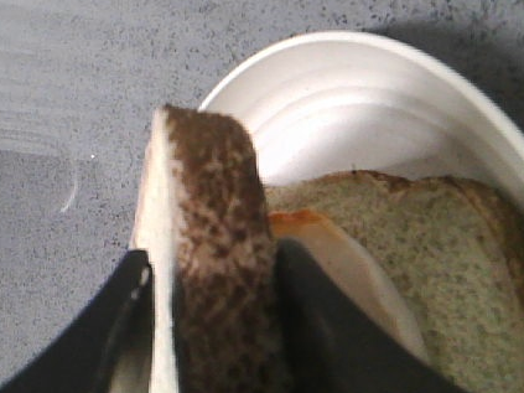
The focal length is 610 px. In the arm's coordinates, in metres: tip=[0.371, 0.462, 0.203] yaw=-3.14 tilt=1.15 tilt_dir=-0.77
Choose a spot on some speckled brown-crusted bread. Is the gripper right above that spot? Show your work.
Speckled brown-crusted bread: pixel (458, 253)
Going straight down, the gripper lands at: (432, 298)
Offset right in the picture ≈ 0.009 m
Offset up in the picture ≈ 0.010 m
Picture right, in the arm's axes = (cos(yaw), sin(yaw)) = (cos(-3.14), sin(-3.14)) = (-1.000, -0.002)
Picture up, in the arm's axes = (-sin(yaw), cos(yaw)) = (0.002, -1.000)
Move = offset right · picture right + offset up · picture up = 0.009 · (-1.000, -0.002) + 0.010 · (0.002, -1.000) = (-0.009, -0.010) m
Target = tip + move = (0.371, 0.462) + (-0.009, -0.010) = (0.362, 0.452) m
Length of the move = √((-0.009)² + (-0.010)²) = 0.013 m
Lined up (within 0.02 m)? 0.013 < 0.02, so yes
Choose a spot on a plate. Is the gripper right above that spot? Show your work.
Plate: pixel (326, 102)
Going straight down, the gripper lands at: (432, 298)
Offset right in the picture ≈ -0.038 m
Offset up in the picture ≈ 0.064 m
Picture right, in the arm's axes = (cos(yaw), sin(yaw)) = (cos(-3.14), sin(-3.14)) = (-1.000, -0.002)
Picture up, in the arm's axes = (-sin(yaw), cos(yaw)) = (0.002, -1.000)
Move = offset right · picture right + offset up · picture up = -0.038 · (-1.000, -0.002) + 0.064 · (0.002, -1.000) = (0.038, -0.064) m
Target = tip + move = (0.371, 0.462) + (0.038, -0.064) = (0.409, 0.398) m
Length of the move = √(0.038² + (-0.064)²) = 0.074 m
Lined up (within 0.02 m)? 0.074 ≥ 0.02, so no
